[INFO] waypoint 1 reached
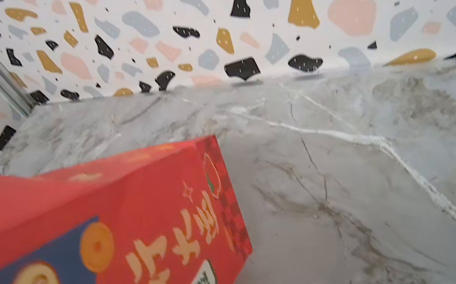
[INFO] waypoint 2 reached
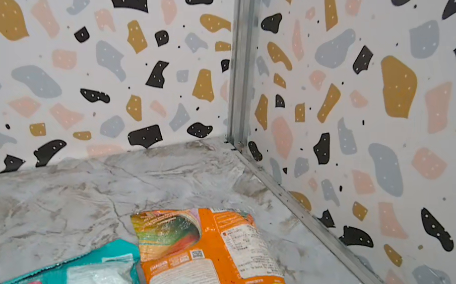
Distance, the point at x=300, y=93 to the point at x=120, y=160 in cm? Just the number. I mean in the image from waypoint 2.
26.9

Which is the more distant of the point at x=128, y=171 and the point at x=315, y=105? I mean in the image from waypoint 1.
point at x=315, y=105

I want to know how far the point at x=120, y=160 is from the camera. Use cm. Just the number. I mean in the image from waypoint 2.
49.3

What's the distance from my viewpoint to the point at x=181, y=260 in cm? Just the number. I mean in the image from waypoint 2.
28.5

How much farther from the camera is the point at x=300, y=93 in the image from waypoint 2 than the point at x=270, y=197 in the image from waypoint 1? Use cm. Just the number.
10.2

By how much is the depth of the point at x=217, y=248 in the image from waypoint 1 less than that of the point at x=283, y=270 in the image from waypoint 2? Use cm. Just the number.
9.1

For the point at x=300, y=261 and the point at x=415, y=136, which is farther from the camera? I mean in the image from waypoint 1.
point at x=415, y=136

